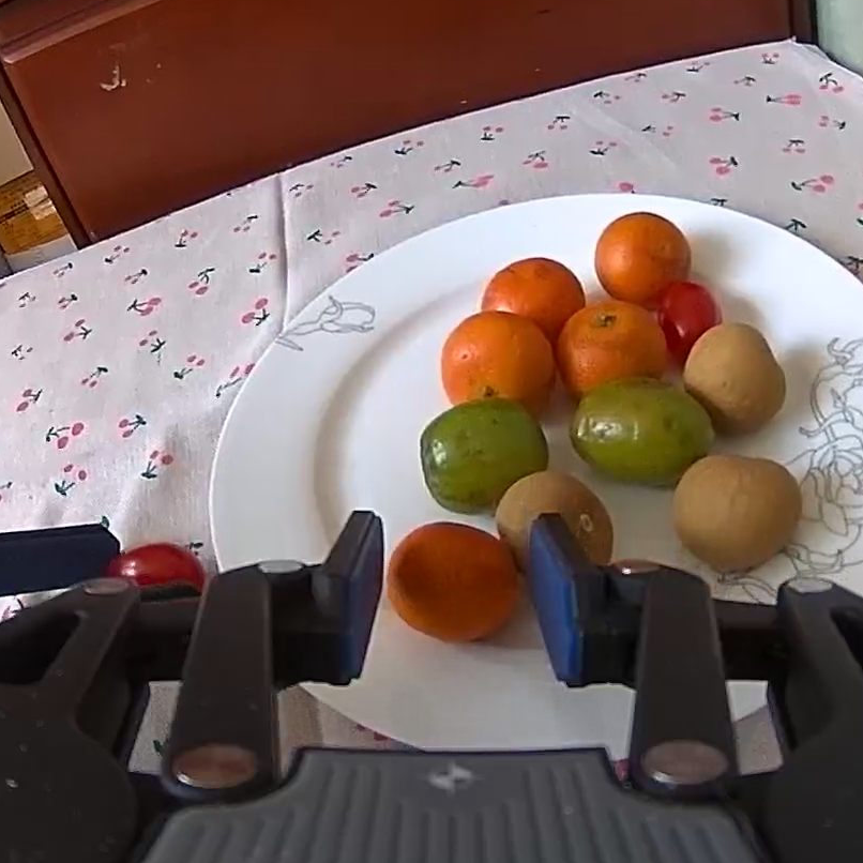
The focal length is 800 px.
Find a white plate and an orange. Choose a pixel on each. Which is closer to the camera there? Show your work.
White plate: pixel (319, 438), depth ≈ 23.6 cm
Orange: pixel (450, 588), depth ≈ 16.6 cm
Depths: 16.6 < 23.6
Closer to the camera: orange
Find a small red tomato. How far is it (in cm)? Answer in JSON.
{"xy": [687, 307], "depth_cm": 22.3}
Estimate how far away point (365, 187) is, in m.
0.360
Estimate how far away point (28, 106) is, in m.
0.383
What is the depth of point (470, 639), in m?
0.171
